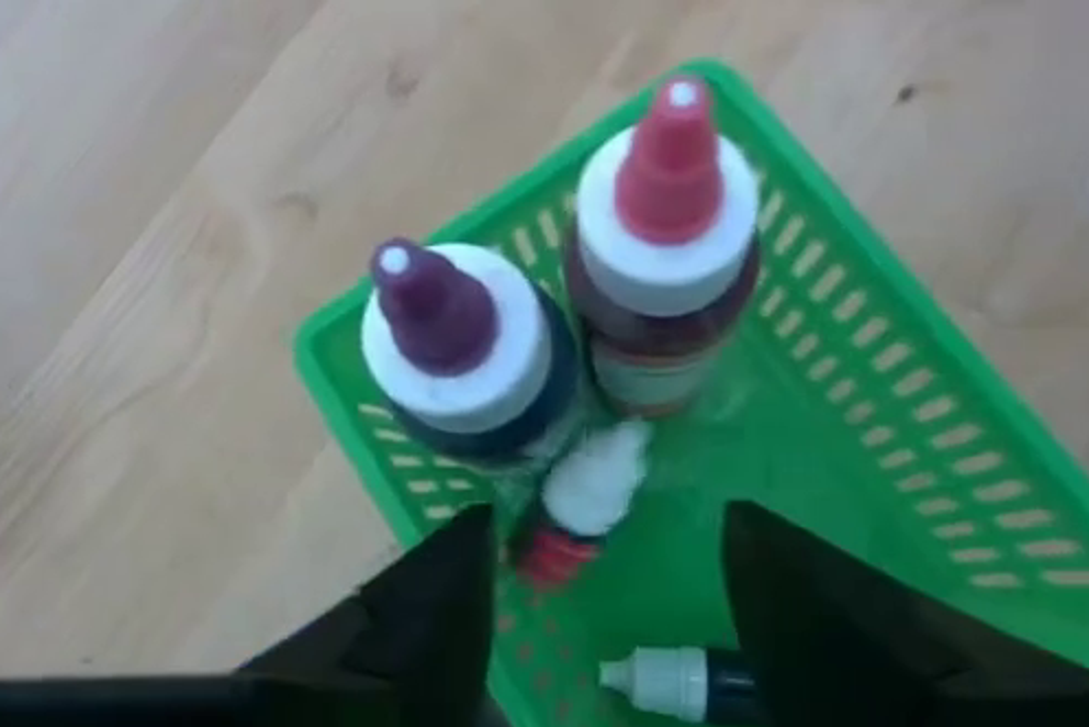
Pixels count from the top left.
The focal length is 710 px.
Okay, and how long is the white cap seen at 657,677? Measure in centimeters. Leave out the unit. 2.4
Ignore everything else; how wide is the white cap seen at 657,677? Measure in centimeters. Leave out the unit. 1.4
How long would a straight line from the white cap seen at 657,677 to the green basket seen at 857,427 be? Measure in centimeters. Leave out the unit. 7.9
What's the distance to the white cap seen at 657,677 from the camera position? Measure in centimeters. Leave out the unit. 16.7
